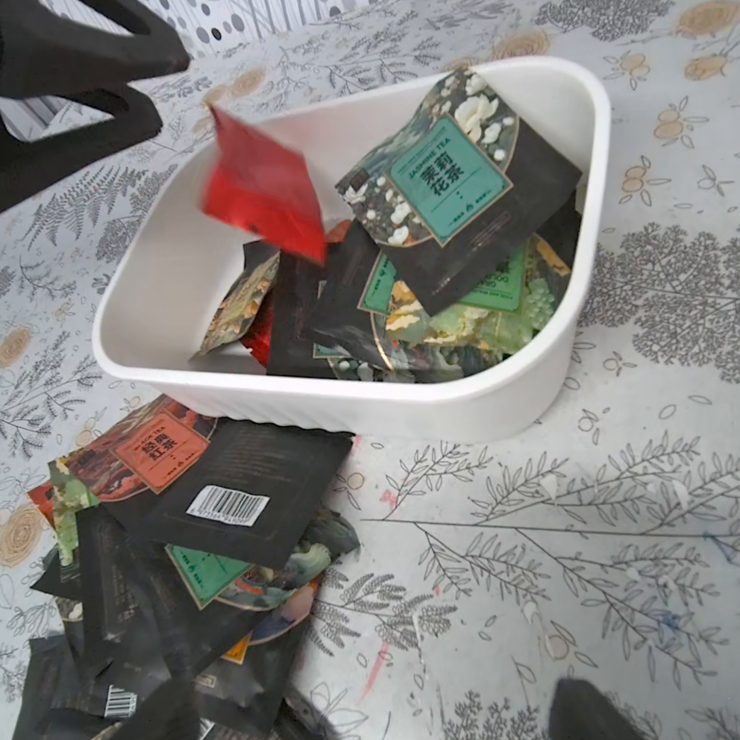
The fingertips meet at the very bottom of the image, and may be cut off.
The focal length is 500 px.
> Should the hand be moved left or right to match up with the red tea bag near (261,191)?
left
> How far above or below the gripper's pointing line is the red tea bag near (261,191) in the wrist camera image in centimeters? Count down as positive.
-7.3
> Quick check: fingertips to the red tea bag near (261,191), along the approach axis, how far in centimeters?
18.9
